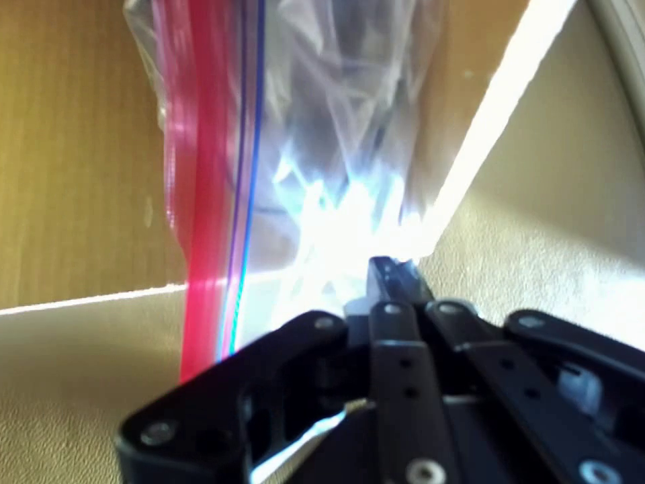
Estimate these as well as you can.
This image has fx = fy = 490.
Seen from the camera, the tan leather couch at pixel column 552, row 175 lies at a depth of 27 centimetres.
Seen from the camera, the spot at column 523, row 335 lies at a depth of 12 centimetres.
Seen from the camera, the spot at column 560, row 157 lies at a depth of 27 centimetres.
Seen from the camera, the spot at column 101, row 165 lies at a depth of 23 centimetres.
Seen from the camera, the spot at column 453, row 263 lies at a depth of 26 centimetres.
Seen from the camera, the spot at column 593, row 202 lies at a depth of 27 centimetres.
